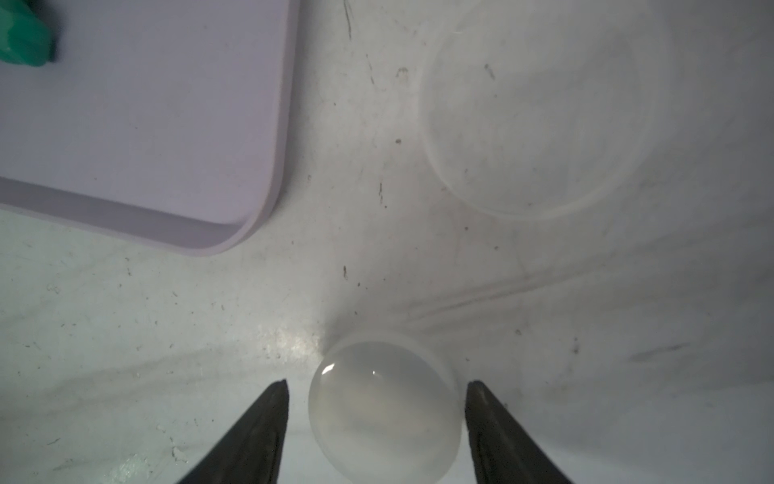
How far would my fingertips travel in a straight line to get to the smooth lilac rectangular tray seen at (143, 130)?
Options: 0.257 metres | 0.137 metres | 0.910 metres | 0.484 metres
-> 0.137 metres
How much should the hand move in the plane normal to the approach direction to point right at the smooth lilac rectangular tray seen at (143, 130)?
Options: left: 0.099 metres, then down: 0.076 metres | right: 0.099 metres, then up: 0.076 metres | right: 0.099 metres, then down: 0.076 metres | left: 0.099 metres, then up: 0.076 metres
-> left: 0.099 metres, then up: 0.076 metres
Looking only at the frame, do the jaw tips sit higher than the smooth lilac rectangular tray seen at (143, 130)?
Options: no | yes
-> no
